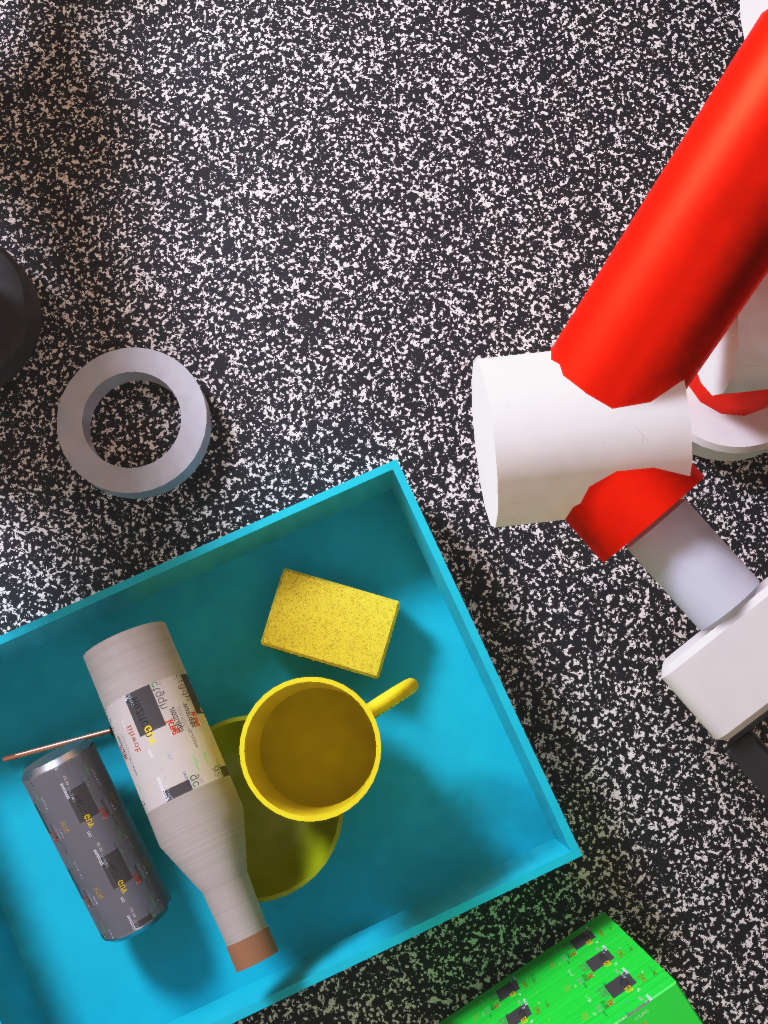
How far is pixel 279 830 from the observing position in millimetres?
814

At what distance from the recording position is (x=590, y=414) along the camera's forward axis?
625 mm

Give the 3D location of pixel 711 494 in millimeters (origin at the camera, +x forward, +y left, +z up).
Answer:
(863, -255, 14)

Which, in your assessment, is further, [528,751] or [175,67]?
[175,67]

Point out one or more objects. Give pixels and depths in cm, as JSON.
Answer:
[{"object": "bottle", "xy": [181, 778], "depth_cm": 72.1}]

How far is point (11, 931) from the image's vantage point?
806 millimetres

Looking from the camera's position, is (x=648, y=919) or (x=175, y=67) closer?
(x=648, y=919)

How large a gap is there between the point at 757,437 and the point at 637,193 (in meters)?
0.228

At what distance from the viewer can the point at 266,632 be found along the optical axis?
31.82 inches

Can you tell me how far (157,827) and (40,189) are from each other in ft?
1.711

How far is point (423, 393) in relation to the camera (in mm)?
877

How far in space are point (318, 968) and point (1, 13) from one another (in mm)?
801

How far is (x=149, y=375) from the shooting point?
0.858m

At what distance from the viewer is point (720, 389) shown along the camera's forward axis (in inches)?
28.14

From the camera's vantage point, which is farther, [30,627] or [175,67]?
[175,67]

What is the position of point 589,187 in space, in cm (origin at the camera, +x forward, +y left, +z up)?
(90.6, -16.8, 26.5)

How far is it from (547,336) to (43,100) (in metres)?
0.461

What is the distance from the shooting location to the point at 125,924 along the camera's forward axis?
0.756 meters
